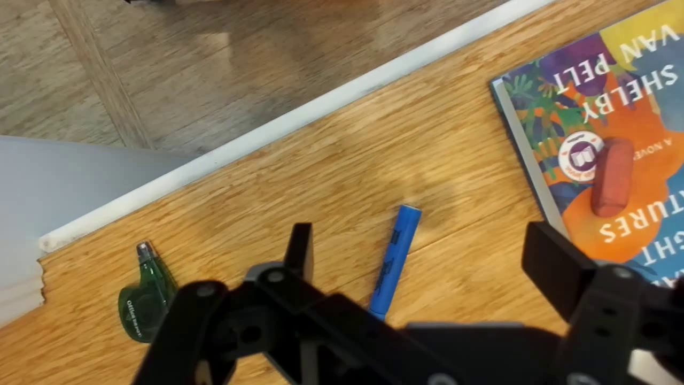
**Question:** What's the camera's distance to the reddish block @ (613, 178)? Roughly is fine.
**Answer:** Roughly 29 centimetres

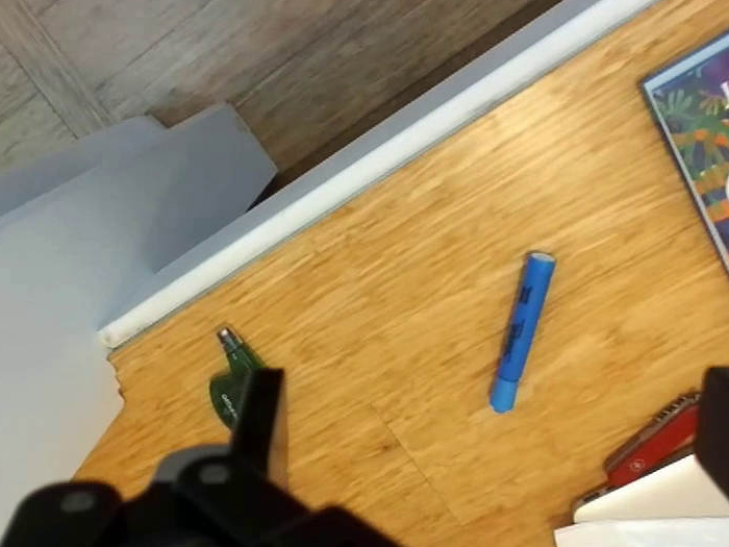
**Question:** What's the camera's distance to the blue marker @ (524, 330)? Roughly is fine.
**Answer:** Roughly 53 centimetres

